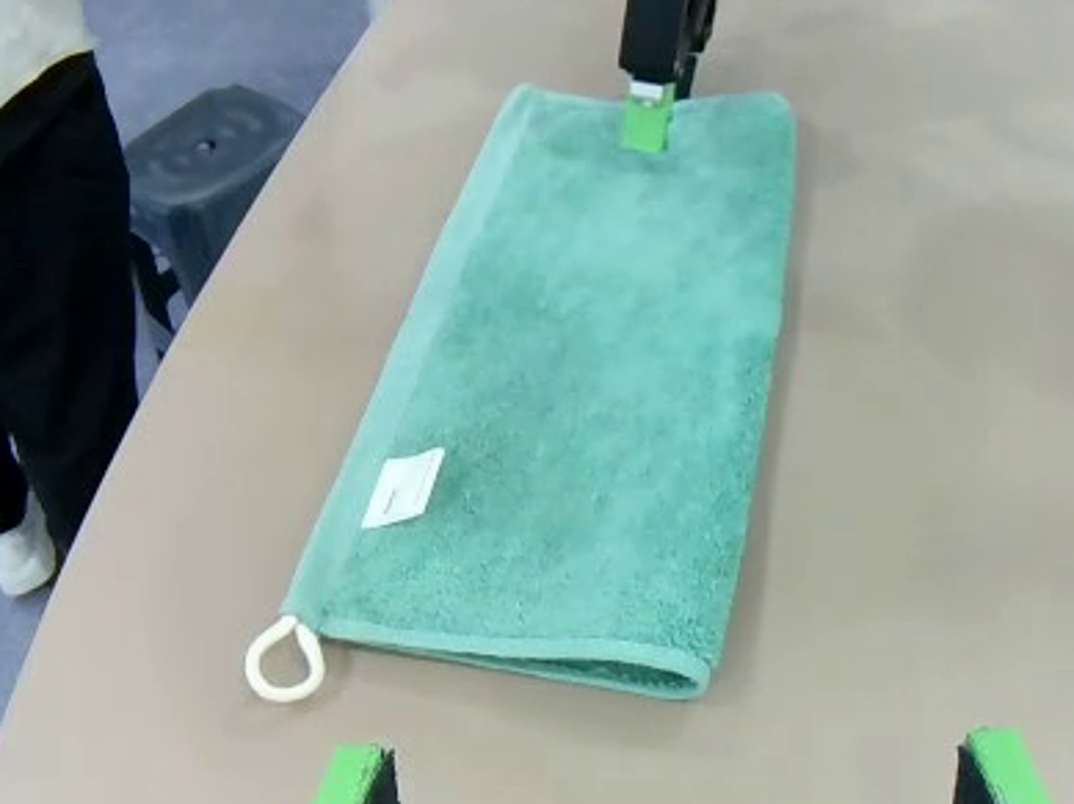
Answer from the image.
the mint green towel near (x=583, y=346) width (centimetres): 16.5
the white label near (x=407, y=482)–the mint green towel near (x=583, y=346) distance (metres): 0.099
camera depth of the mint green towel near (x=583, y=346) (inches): 17.1
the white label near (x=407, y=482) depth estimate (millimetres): 395
